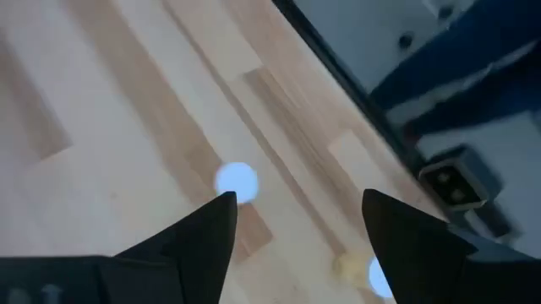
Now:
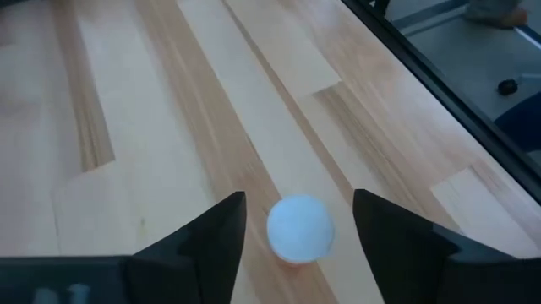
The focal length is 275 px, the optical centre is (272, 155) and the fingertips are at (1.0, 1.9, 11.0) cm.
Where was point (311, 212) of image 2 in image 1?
[248, 175]
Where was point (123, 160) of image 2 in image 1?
[81, 143]
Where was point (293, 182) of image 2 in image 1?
[231, 151]
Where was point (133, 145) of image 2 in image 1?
[88, 130]
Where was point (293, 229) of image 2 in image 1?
[234, 185]
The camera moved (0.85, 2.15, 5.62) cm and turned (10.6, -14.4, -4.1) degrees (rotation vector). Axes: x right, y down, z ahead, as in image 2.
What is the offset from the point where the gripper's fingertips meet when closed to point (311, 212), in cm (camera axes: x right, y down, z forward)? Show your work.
Match in image 1: (248, 175)
Lens distortion: small
Without the rotation = (248, 175) rotated by (-10.6, 14.4, 4.1) degrees = (315, 229)
Parallax in y = 229 - 212 = 17 px
Pixels from centre = 229 - 155 = 74 px
Depth = (focal length * move down - pixels from centre * move ahead) / parallax = (275 * 2.15 - 74 * 5.62) / 17 = (591.25 - 415.88) / 17 = 175.37 / 17 = 10.3 cm
Right of the camera = (x - centre x) * depth / focal length = (311 - 272) * 10.3 / 275 = 1.5 cm
Down from the camera = (y - centre y) * depth / focal length = (212 - 155) * 10.3 / 275 = 2.1 cm
Offset = (right, down, depth) - fingertips = (1.5, 2.1, 10.3) - (1.0, 1.9, 11.0) = (0.5, 0.2, -0.7) cm
Is that point where the fingertips would close? yes
